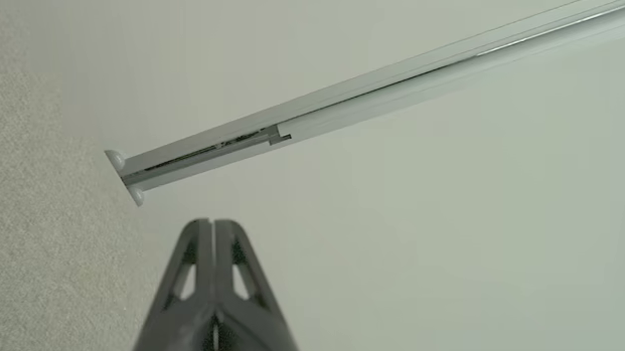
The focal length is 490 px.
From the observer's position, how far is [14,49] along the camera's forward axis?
32.4cm

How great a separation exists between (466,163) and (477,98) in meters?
0.112

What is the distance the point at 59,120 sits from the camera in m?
0.354

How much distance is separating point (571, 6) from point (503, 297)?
1.790 feet

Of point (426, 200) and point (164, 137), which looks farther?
point (426, 200)

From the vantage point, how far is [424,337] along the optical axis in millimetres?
1066

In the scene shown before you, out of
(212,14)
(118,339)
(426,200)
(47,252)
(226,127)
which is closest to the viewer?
(47,252)

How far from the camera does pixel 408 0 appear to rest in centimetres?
71.8

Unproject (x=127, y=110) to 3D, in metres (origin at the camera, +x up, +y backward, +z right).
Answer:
(0.102, -0.733, -0.286)

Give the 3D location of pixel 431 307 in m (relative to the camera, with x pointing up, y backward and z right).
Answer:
(-0.263, -1.022, 0.231)

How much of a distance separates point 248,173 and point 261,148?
1.98 inches

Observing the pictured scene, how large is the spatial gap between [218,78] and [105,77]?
6.70 inches

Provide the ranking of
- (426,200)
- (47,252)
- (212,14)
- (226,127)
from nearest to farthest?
(47,252)
(212,14)
(226,127)
(426,200)

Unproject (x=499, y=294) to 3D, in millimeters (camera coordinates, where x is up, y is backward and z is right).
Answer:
(-232, -1020, 357)

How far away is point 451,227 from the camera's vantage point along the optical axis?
92.6 cm

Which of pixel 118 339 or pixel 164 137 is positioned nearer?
pixel 118 339

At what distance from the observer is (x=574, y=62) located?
2.620 ft

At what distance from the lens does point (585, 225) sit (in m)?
0.957

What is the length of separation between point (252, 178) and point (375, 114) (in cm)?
22.2

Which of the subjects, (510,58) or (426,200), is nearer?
(510,58)

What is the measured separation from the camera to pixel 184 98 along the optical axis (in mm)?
738

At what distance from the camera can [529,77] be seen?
0.802 metres

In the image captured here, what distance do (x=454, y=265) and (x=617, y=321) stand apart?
1.298 ft
